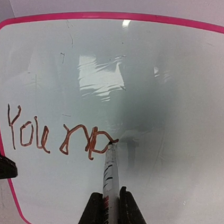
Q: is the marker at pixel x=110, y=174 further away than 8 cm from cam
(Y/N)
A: Y
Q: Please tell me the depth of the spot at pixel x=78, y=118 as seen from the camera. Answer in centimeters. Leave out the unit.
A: 15.6
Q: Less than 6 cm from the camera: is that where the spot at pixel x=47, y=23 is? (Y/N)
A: N
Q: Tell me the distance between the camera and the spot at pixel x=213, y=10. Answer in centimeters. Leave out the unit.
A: 35.8
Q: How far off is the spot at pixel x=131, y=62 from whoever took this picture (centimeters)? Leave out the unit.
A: 13.5
